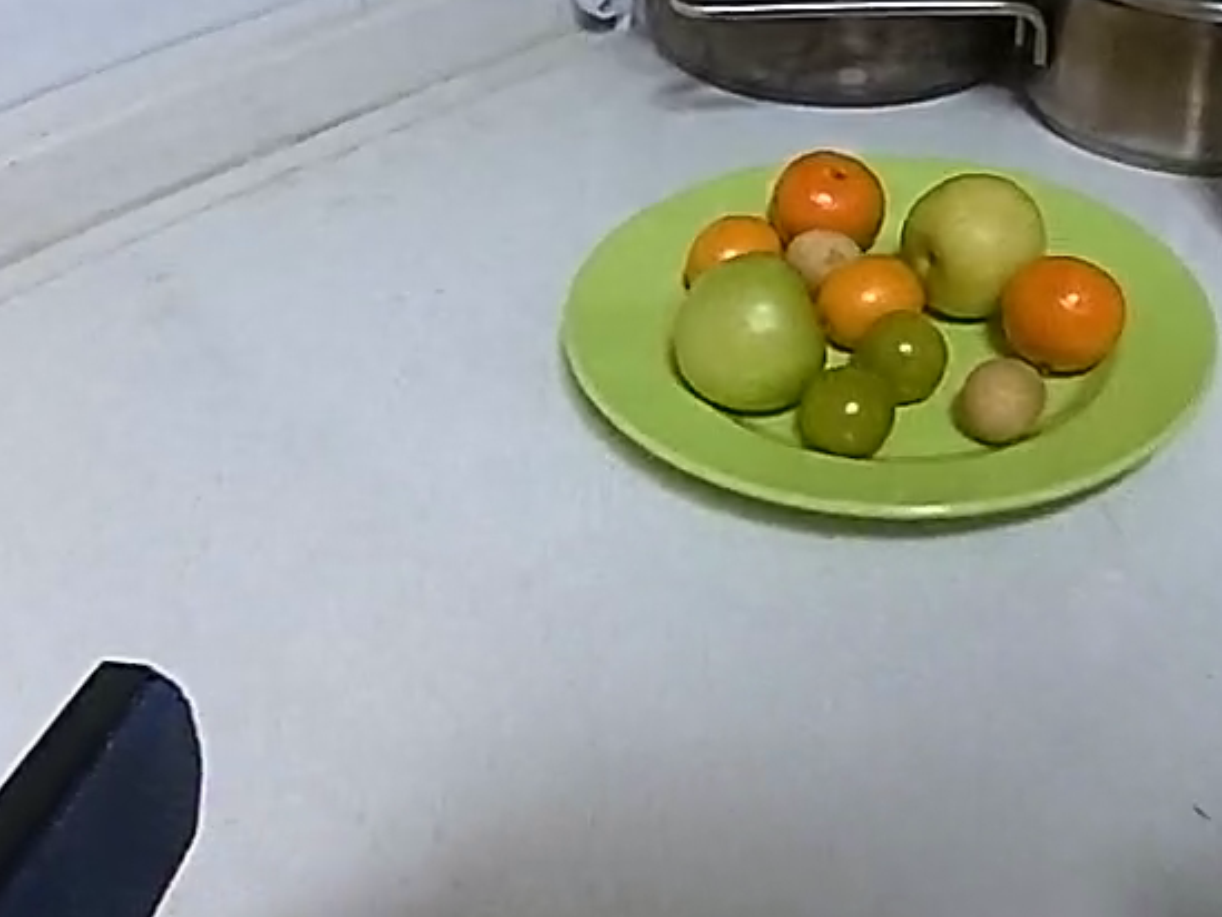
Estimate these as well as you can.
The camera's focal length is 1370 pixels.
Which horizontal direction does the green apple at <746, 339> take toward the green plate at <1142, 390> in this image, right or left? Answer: right
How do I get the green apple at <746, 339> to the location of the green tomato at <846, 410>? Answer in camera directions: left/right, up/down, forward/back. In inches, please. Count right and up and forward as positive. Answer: [1.2, -0.8, -0.2]
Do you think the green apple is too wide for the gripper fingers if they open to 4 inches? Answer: no
